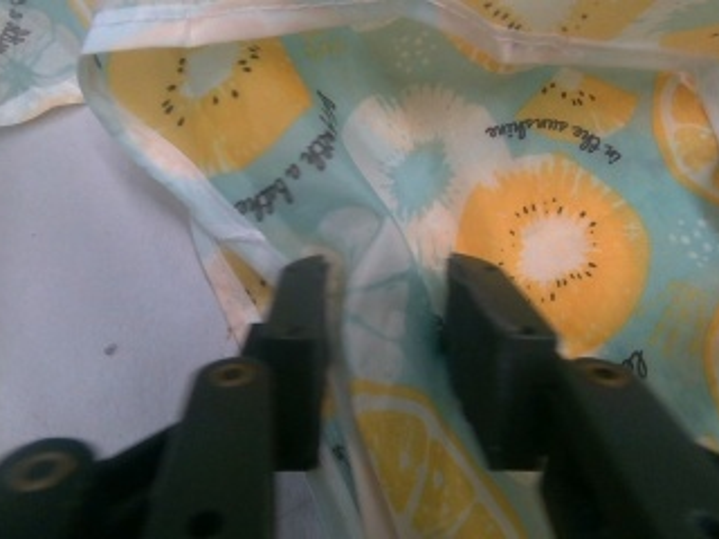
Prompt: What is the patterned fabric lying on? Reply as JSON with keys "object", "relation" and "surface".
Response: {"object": "patterned fabric", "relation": "on", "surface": "pale, plain surface"}

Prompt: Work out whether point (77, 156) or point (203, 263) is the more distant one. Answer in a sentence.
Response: Point (77, 156), it's more distant.

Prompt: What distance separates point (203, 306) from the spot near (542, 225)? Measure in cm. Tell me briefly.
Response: About 7.1 cm, straight-line.

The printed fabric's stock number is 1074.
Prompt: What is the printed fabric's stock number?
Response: 1074

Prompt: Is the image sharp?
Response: No, it is rather soft and grainy, with the gripper especially blurred.

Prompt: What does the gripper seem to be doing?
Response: It seems to be grasping or handling a piece of printed fabric.

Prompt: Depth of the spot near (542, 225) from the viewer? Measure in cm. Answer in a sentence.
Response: That's 10.3 cm.

